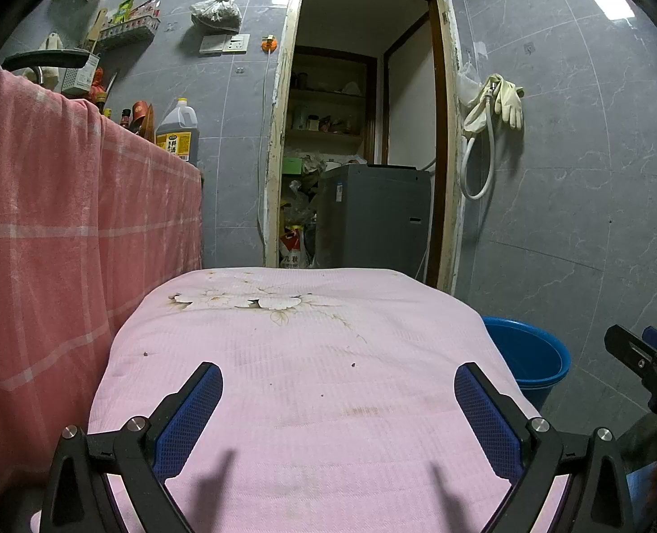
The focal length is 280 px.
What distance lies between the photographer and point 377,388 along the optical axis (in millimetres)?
178

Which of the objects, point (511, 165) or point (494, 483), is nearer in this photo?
point (494, 483)

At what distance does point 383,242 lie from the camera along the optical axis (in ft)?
4.55

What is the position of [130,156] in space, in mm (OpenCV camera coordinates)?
(-275, -159, 287)

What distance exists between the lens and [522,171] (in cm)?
78.6

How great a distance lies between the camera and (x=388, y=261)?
141.6 cm

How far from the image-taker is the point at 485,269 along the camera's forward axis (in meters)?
1.01

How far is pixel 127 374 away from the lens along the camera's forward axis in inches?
6.64

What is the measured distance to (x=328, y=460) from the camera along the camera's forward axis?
11.9cm

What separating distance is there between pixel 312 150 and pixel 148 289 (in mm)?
1976

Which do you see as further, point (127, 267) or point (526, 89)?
point (526, 89)

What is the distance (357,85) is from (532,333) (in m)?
2.34

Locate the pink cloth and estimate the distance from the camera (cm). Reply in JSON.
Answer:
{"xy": [316, 388], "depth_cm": 17.7}

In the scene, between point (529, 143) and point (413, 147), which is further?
point (413, 147)

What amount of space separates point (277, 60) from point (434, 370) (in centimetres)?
102.4

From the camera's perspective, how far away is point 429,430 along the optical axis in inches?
5.45

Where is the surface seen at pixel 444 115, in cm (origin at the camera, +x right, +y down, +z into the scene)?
(50.3, -67.9, 100.9)

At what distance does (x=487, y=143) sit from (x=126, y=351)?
1.21 m
